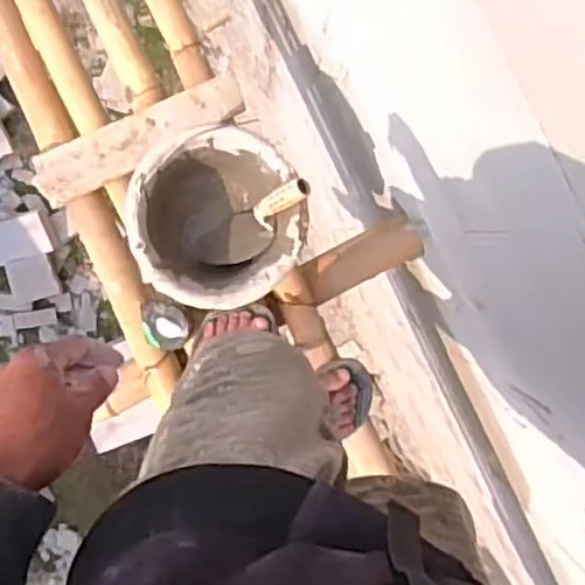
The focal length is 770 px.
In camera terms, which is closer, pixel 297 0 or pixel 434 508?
pixel 434 508

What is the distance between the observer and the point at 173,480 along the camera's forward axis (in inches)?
18.72

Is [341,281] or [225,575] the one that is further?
[341,281]

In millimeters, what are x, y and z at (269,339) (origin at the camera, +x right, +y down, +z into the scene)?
(-25, 47, 807)

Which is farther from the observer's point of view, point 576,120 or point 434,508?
point 434,508

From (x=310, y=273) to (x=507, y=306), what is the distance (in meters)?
0.428

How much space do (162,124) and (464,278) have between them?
1.678 feet

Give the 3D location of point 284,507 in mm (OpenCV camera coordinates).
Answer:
(-6, 124, 467)

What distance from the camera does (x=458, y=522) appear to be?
775 mm

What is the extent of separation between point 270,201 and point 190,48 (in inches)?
12.74

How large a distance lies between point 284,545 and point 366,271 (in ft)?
2.991

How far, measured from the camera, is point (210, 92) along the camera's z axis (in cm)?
118.8

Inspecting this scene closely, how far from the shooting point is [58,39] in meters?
1.188

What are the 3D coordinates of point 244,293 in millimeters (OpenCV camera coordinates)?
(-68, 1, 1096)

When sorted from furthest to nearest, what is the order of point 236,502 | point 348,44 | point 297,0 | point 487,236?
point 297,0, point 348,44, point 487,236, point 236,502

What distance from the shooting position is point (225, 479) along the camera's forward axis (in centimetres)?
47.7

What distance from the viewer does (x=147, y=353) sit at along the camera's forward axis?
123.4cm

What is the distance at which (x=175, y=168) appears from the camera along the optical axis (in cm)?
114.0

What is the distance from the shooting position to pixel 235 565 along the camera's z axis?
0.427 m

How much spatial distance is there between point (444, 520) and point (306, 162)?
2042mm

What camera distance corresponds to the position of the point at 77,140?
118.4cm

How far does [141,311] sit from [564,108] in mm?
807

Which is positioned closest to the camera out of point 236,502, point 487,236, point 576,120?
point 236,502
